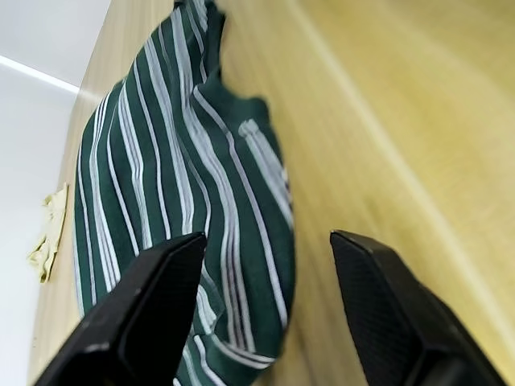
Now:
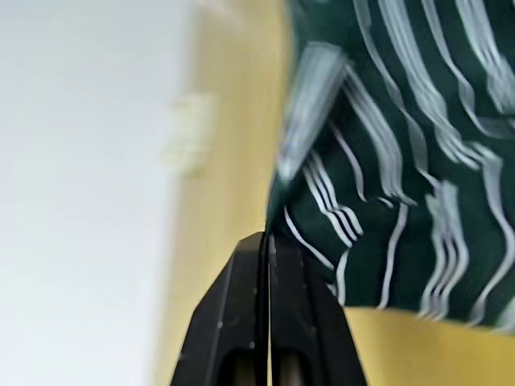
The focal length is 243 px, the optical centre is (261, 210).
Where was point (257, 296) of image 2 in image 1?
on the gripper
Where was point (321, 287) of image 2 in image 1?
on the gripper
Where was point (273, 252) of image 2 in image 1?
on the gripper
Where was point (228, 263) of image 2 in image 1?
on the gripper
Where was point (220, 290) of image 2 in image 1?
on the gripper
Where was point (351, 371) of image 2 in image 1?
on the gripper
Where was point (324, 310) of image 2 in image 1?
on the gripper
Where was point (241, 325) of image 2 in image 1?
on the gripper
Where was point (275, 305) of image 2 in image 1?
on the gripper
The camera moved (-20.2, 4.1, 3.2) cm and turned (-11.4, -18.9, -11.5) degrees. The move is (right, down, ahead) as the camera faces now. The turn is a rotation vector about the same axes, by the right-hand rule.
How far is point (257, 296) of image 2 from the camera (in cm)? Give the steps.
Same point in image 1: it moves with the camera, so can't triangulate
Estimated depth: about 6.4 cm
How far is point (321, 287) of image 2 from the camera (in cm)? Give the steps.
Same point in image 1: it moves with the camera, so can't triangulate
Estimated depth: about 6.6 cm
